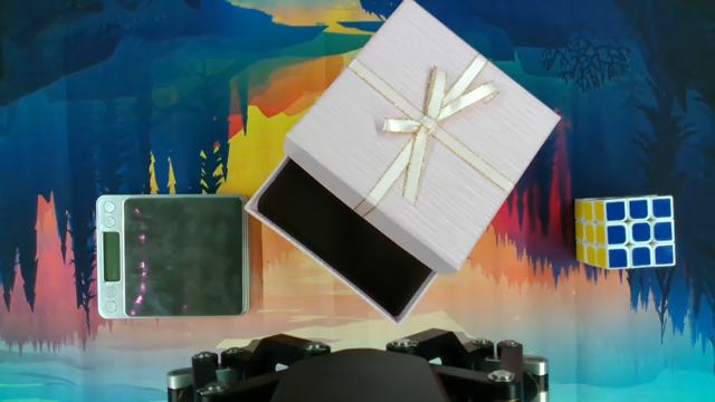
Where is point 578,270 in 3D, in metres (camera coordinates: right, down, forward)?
(0.192, 0.056, 0.449)

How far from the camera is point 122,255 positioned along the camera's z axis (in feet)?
1.410

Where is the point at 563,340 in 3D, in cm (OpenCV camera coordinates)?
(17.9, 11.7, 45.0)

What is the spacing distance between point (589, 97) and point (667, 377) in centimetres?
26.0

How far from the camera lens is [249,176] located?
17.46 inches

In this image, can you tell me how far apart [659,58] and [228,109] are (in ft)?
1.255

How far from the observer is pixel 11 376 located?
0.441 m

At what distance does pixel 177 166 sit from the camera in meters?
0.443

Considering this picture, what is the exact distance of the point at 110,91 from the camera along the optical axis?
1.444ft

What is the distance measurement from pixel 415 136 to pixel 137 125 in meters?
0.247

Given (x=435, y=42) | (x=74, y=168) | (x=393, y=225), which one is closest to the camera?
(x=393, y=225)

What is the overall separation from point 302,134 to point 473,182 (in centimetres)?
12.6

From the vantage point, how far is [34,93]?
17.26 inches

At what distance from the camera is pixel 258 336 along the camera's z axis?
1.459 feet

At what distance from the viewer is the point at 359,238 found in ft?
1.296

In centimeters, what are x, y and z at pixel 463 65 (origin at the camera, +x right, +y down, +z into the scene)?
(7.7, -10.8, 38.3)

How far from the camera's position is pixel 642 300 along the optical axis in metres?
0.451

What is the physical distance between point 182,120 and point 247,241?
0.397 feet

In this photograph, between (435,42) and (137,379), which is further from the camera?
(137,379)

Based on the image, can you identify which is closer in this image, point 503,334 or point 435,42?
point 435,42

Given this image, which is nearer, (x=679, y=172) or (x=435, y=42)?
(x=435, y=42)

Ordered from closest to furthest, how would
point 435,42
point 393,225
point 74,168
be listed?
point 393,225 < point 435,42 < point 74,168

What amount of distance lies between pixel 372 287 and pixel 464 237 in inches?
3.46
